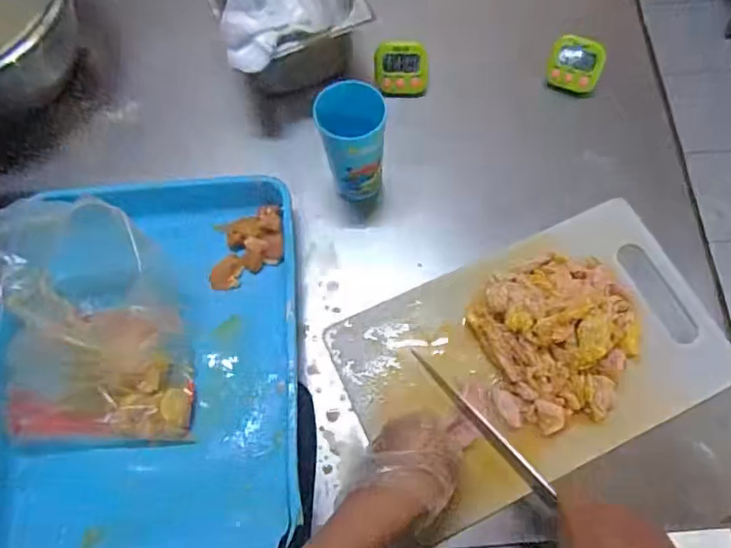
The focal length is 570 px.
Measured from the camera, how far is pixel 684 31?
1.84 metres

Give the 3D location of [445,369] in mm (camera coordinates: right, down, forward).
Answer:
(86, 103, 592)

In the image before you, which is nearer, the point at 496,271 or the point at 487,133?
the point at 496,271

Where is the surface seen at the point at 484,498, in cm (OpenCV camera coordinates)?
(11.7, 22.0, 53.0)

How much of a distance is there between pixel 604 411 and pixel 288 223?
0.39m

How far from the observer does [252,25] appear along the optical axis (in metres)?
0.66

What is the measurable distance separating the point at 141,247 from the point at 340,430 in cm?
28.3

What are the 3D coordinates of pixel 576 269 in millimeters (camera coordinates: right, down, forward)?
(229, -4, 599)

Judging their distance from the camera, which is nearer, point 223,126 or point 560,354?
point 560,354

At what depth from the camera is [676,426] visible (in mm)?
556

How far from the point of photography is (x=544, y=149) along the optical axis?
0.79 m

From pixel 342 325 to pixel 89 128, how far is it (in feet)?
1.35

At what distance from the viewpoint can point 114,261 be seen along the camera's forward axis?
611 mm

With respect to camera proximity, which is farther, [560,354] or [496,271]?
[496,271]

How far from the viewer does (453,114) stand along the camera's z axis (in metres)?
0.81

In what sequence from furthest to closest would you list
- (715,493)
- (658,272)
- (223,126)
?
(223,126)
(658,272)
(715,493)

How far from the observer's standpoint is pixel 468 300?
0.62 meters

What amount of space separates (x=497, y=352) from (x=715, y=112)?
169.9 cm

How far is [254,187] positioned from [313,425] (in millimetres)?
275

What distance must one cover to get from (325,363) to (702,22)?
185.2cm

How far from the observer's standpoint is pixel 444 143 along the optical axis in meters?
0.81

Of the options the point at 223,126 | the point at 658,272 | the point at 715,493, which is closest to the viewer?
the point at 715,493

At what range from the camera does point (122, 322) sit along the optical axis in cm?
59.3
